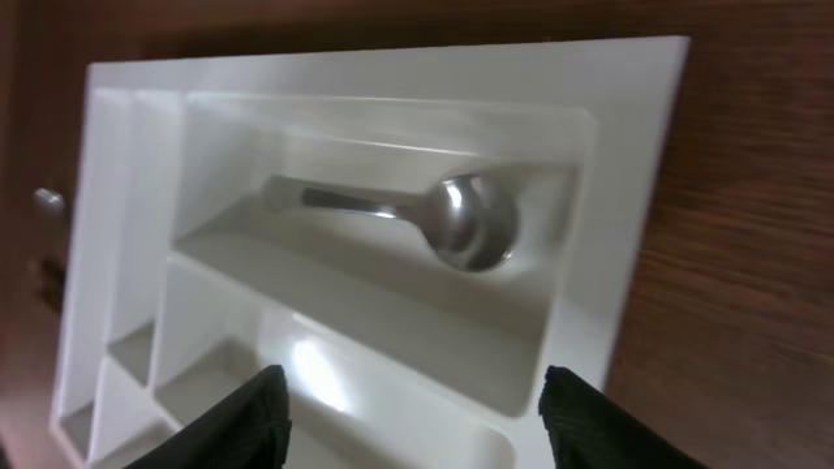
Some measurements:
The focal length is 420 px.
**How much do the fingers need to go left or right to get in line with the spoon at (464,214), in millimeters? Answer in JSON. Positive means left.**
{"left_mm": -22}

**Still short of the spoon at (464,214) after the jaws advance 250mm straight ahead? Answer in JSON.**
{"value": false}

